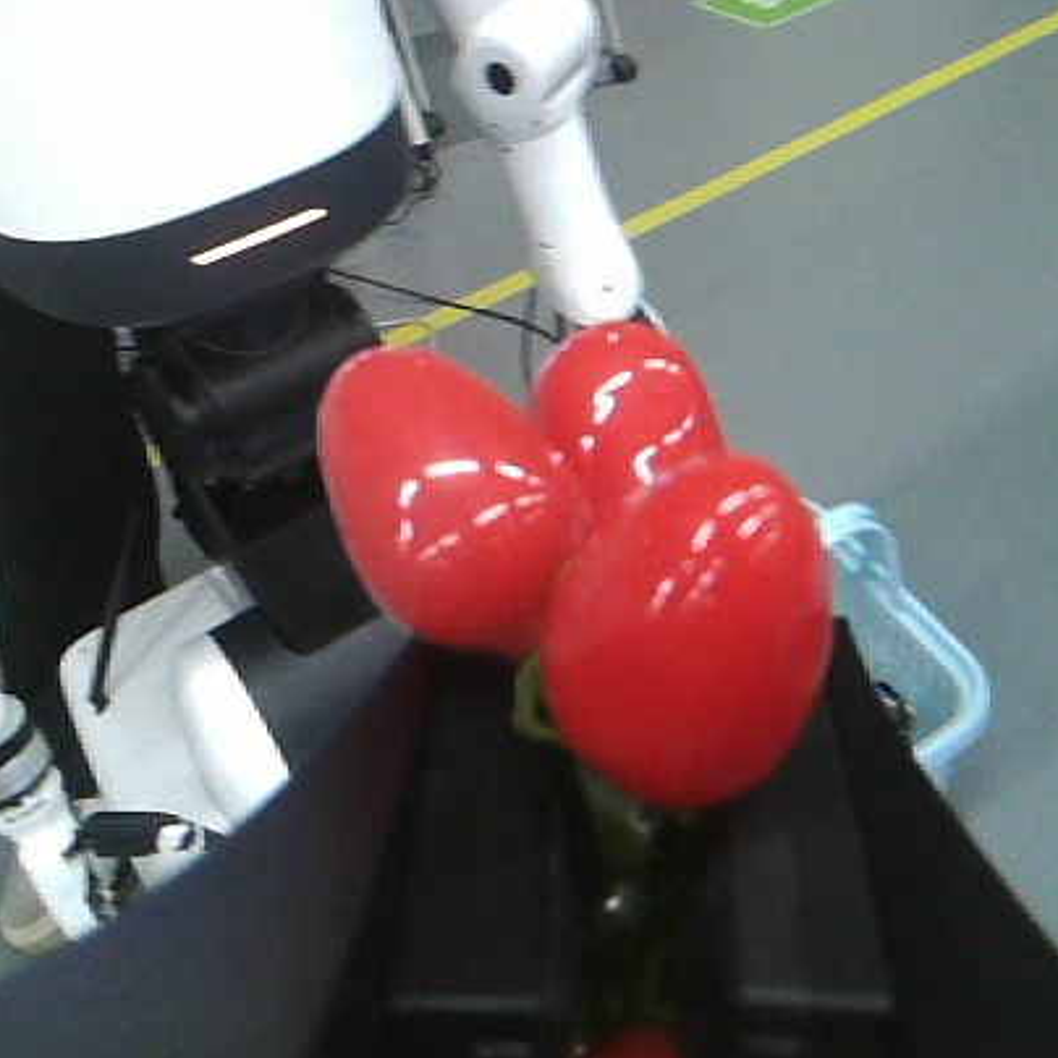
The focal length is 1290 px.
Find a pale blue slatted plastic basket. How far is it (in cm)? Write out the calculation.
Location: (907, 645)
Endpoints: (836, 505), (968, 747)
Span in pixels = √((968 − 836)² + (747 − 505)²) = 276 px
True span ≈ 24.0 cm
Distance from the camera = focal length × true span ÷ span in pixels = 1290 × 24.0 ÷ 276 = 112.2 cm
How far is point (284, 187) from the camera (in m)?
0.721
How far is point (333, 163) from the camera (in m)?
0.735
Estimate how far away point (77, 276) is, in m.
0.697
